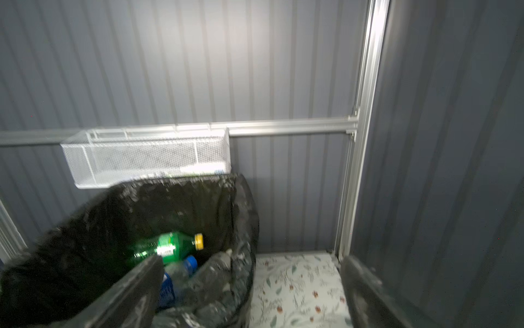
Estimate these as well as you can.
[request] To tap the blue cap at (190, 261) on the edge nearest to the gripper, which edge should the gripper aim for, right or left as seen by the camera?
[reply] Right
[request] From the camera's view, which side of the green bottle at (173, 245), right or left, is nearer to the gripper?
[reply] Right
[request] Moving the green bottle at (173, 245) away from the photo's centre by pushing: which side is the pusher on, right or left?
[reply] Right
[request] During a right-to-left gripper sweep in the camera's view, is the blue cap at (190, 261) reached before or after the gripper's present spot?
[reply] After
